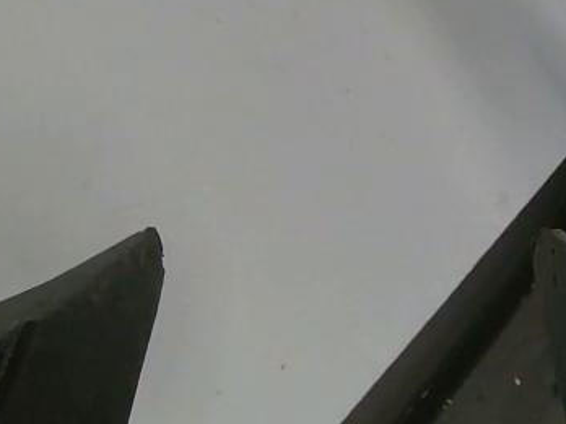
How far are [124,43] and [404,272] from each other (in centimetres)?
19.1

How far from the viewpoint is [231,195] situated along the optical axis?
1.034 ft

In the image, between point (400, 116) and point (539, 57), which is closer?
point (400, 116)

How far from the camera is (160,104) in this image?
304 mm

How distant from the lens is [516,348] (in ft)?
1.273

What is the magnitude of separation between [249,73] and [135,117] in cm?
6.5

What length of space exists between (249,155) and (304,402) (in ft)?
0.411

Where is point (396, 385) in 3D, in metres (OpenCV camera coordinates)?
(0.062, 0.094, 0.347)

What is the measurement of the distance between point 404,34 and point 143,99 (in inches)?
6.81

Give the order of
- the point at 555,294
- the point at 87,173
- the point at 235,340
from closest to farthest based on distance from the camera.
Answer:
the point at 555,294 → the point at 87,173 → the point at 235,340

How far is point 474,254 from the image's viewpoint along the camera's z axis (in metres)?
0.388

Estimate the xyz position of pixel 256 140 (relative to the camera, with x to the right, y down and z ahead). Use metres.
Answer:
(-0.013, -0.037, 0.326)

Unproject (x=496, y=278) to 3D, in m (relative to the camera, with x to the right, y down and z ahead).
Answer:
(0.136, 0.042, 0.395)

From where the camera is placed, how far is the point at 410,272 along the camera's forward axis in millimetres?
361

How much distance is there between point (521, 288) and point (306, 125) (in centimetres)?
18.2

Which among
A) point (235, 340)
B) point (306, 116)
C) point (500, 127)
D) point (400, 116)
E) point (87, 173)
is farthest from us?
point (500, 127)

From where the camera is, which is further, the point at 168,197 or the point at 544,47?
the point at 544,47

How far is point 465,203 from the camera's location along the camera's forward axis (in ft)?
1.278

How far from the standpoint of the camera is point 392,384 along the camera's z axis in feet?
1.133

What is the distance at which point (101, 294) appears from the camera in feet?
0.394

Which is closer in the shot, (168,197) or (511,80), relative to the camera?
(168,197)

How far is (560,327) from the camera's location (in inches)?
4.88

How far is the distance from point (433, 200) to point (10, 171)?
0.748 ft
